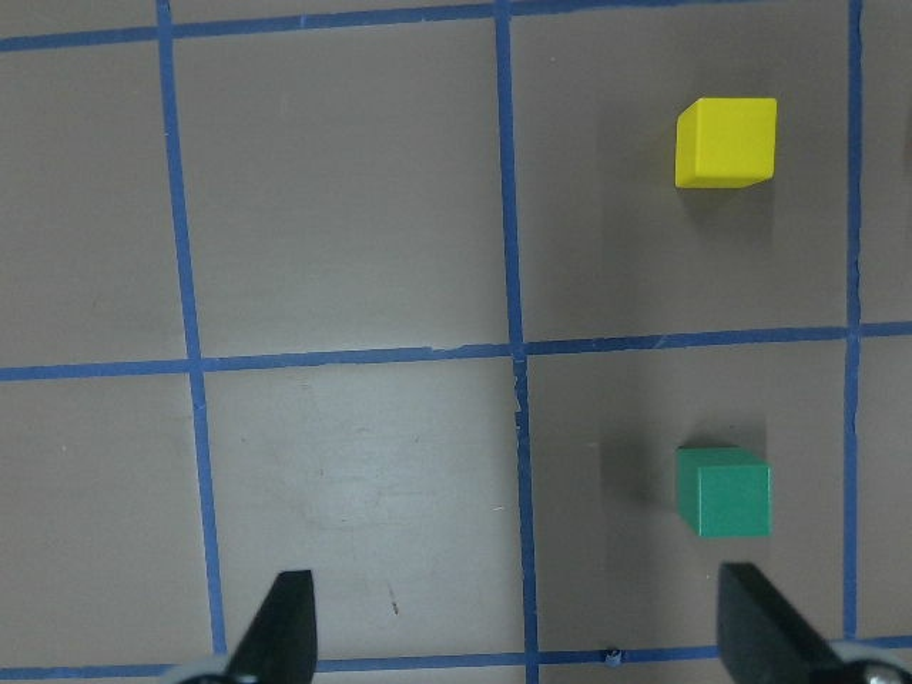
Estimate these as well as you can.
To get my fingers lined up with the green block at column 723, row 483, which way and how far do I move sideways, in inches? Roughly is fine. right: 6
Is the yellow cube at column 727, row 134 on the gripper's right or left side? right
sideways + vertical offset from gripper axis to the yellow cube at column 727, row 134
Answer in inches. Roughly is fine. right: 6 and up: 6
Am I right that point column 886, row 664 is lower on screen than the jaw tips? yes
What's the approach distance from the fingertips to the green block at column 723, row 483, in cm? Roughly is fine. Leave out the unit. 27
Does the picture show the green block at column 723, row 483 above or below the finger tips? above
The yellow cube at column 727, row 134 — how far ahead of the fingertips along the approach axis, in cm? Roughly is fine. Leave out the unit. 28
